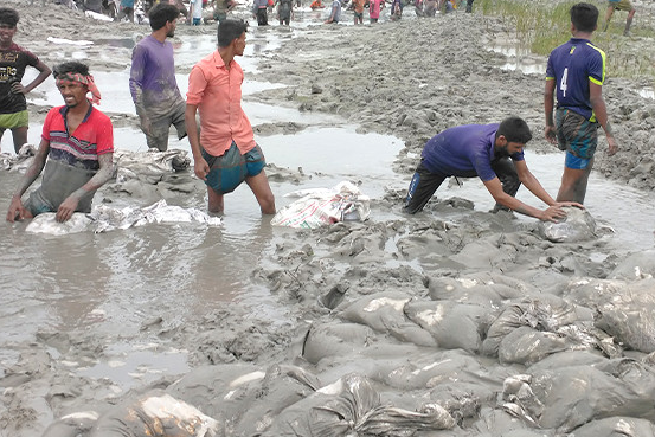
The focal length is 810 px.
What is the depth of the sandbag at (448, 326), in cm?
355.5
